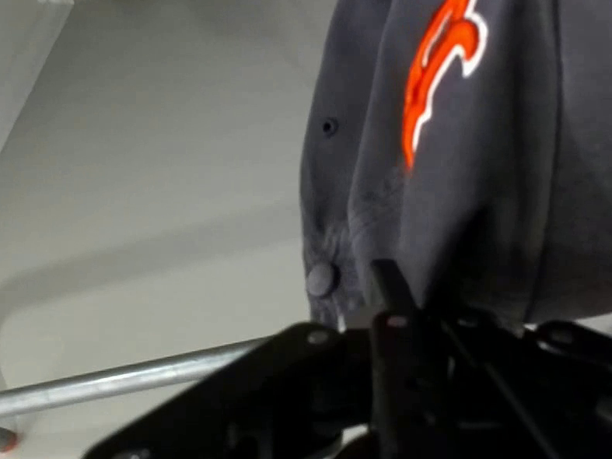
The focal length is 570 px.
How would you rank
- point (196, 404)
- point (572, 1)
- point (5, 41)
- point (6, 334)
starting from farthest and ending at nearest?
point (5, 41)
point (6, 334)
point (572, 1)
point (196, 404)

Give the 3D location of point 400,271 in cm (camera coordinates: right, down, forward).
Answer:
(2.6, 1.2, 15.8)

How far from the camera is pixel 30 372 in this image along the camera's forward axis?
767mm

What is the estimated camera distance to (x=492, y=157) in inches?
5.19

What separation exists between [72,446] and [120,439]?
0.670 metres

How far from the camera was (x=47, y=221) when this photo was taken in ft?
3.193

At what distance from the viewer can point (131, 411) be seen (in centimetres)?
66.8

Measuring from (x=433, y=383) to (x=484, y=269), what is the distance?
0.171 ft

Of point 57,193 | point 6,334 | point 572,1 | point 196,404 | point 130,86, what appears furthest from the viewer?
point 130,86

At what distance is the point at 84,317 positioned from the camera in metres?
0.807

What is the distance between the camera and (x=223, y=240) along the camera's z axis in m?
0.827

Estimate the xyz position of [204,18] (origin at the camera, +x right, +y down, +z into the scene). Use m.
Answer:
(-0.224, -0.467, 1.276)

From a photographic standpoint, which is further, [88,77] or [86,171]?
[88,77]

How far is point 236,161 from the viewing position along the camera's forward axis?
928 millimetres

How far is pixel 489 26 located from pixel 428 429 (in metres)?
0.085

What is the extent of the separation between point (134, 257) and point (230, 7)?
26.83 inches

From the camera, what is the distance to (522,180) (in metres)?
0.134

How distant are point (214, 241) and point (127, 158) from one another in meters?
0.303

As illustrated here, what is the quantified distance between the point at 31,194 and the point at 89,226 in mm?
191

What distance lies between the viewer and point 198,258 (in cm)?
81.8

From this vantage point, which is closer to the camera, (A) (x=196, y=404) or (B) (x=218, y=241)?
(A) (x=196, y=404)

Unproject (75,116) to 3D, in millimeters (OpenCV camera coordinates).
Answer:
(-472, -231, 1173)

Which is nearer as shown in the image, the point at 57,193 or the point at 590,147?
the point at 590,147
